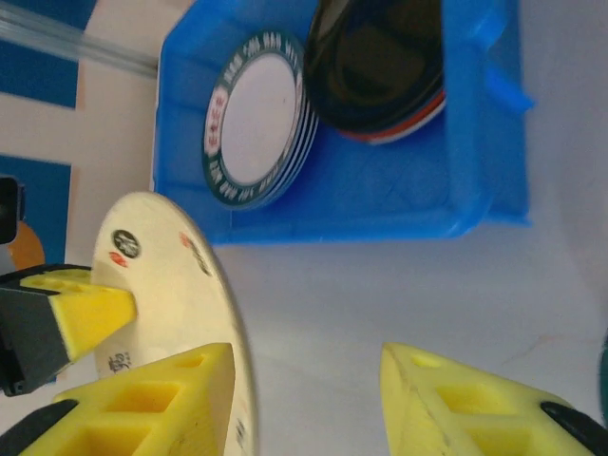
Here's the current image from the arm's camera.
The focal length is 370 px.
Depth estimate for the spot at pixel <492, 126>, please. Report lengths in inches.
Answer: About 6.8 inches
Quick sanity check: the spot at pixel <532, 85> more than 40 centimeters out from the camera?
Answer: No
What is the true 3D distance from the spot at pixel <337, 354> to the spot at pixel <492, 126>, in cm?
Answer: About 21.8 centimeters
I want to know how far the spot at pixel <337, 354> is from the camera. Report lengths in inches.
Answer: About 12.4 inches
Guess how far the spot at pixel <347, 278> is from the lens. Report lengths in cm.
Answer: About 31.3 centimeters
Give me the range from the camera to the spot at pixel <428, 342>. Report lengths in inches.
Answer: About 9.9 inches
